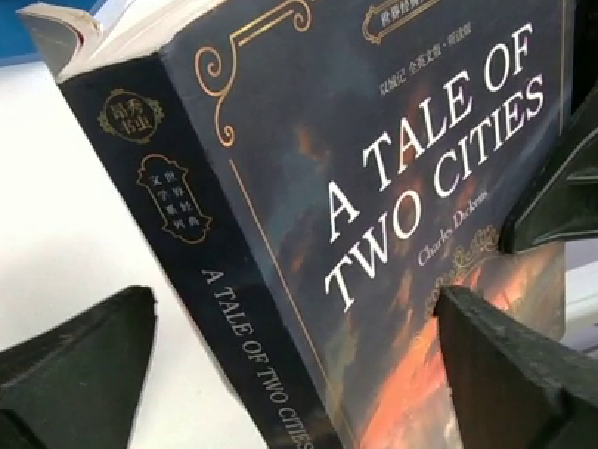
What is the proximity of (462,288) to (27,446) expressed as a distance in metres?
0.09

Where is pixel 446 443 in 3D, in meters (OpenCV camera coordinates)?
(0.051, 0.075, 0.195)

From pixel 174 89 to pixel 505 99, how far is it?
0.12 meters

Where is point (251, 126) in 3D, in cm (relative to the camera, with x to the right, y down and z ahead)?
(-0.8, -1.7, 10.1)

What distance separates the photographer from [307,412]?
13.5 centimetres

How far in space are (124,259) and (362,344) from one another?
34.9cm

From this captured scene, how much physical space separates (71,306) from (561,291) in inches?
12.24

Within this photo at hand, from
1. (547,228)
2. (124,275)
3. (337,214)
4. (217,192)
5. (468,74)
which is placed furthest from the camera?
(124,275)

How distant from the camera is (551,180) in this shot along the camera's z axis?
196 millimetres

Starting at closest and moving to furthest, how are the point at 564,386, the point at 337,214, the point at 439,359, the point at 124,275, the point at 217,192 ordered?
the point at 564,386, the point at 217,192, the point at 337,214, the point at 439,359, the point at 124,275

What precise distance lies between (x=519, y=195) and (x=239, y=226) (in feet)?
0.42

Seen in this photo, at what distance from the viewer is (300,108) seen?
0.360ft

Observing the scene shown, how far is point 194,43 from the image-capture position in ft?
0.30

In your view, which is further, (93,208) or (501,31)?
(93,208)

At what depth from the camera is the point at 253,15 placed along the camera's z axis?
0.10 m

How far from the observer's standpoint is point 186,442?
16.19 inches

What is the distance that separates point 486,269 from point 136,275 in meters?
0.33

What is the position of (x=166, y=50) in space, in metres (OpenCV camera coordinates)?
(-0.020, -0.026, 0.087)

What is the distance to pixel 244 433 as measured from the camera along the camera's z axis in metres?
0.46

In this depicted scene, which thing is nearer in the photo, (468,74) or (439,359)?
(468,74)

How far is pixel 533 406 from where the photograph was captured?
0.08 metres

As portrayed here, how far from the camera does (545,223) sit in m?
0.20

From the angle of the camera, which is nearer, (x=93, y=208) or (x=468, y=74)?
(x=468, y=74)
